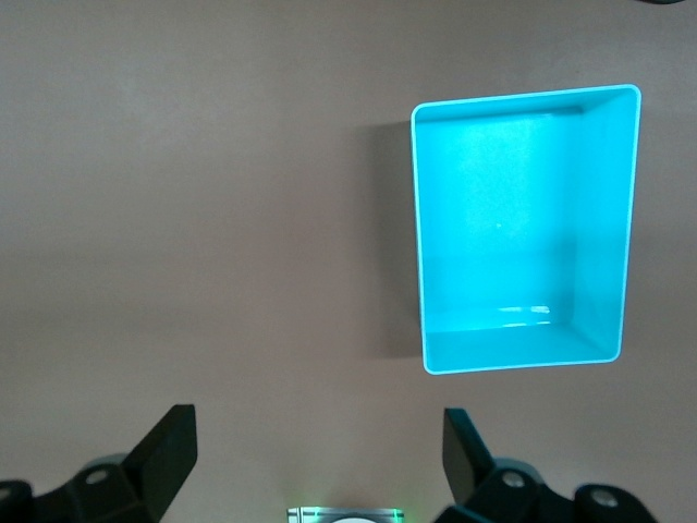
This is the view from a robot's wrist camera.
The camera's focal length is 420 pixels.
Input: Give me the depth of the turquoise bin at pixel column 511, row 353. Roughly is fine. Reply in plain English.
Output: I'd estimate 0.55 metres.
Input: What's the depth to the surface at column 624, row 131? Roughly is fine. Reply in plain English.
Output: The surface at column 624, row 131 sits about 0.46 metres away.
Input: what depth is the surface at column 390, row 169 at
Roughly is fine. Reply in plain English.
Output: Estimated at 0.56 metres.
